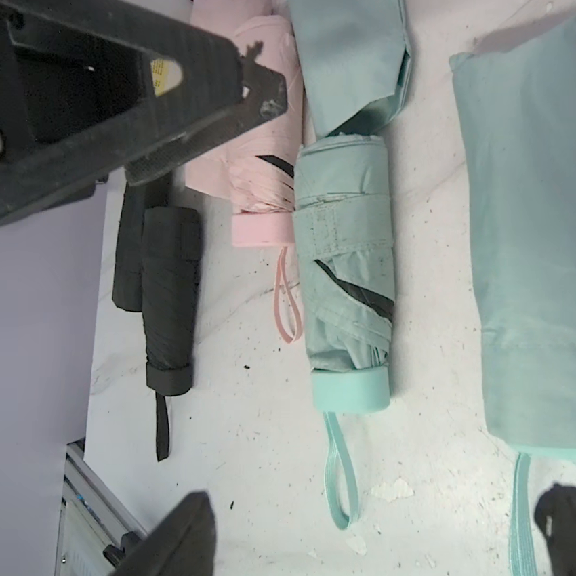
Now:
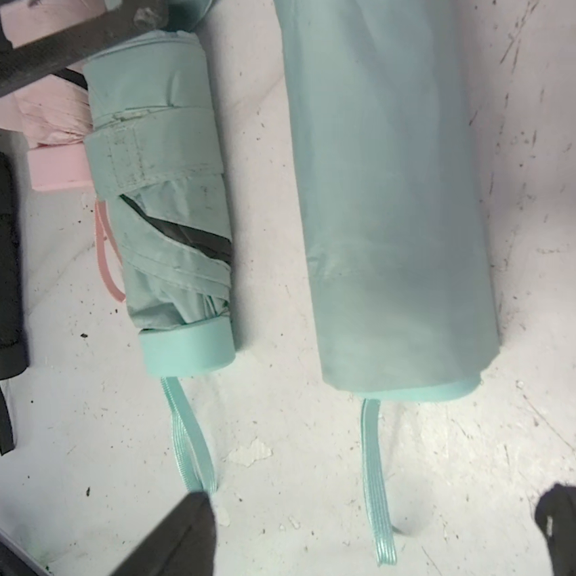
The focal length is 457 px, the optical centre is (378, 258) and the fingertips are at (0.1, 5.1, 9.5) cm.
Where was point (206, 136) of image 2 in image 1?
[385, 217]
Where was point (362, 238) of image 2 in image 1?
[538, 318]
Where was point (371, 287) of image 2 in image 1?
[544, 359]
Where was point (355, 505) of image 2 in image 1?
[493, 552]
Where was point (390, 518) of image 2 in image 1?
[536, 569]
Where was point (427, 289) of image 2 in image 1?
out of view
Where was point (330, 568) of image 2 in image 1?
out of view
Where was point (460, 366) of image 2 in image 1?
out of view
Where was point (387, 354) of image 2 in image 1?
[555, 417]
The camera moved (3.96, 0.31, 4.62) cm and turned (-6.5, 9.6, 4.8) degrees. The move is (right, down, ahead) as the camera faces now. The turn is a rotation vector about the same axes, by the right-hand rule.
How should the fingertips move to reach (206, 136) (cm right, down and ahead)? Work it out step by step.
In image 1: (385, 217)
Lens distortion: small
With the camera's turn undone = (385, 217) rotated by (6.5, -9.6, -4.8) degrees = (302, 166)
Shift in x = 302 − 206 = 96 px
Pixels from centre = 302 − 378 = -76 px
Depth = (focal length × move right − pixels from centre × move ahead) ÷ shift = (457 × 3.96 − (-76) × 4.62) ÷ 96 = (1809.72 − (-351.12)) ÷ 96 = 2160.84 ÷ 96 = 22.5 cm
Right of the camera ≈ -8.5 cm
Down from the camera ≈ -5.6 cm
Offset = (right, down, depth) − fingertips = (-8.5, -5.6, 22.5) − (0.1, 5.1, 9.5) = (-8.6, -10.7, 13.0) cm
Between the fingers? no
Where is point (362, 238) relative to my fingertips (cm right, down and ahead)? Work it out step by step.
In image 1: (538, 318)
Lens distortion: small
With the camera's turn undone = (538, 318) rotated by (6.5, -9.6, -4.8) degrees = (457, 255)
Shift in x = 457 − 362 = 95 px
Pixels from centre = 457 − 378 = 79 px
Depth = (focal length × move right − pixels from centre × move ahead) ÷ shift = (457 × 3.96 − 79 × 4.62) ÷ 95 = (1809.72 − 364.98) ÷ 95 = 1444.74 ÷ 95 = 15.2 cm
Right of the camera = (x − centre x) × depth ÷ focal length = (362 − 378) × 15.2 ÷ 457 = -0.5 cm
Down from the camera = (y − centre y) × depth ÷ focal length = (238 − 258) × 15.2 ÷ 457 = -0.7 cm
Offset = (right, down, depth) − fingertips = (-0.5, -0.7, 15.2) − (0.1, 5.1, 9.5) = (-0.6, -5.8, 5.7) cm
Between the fingers? no
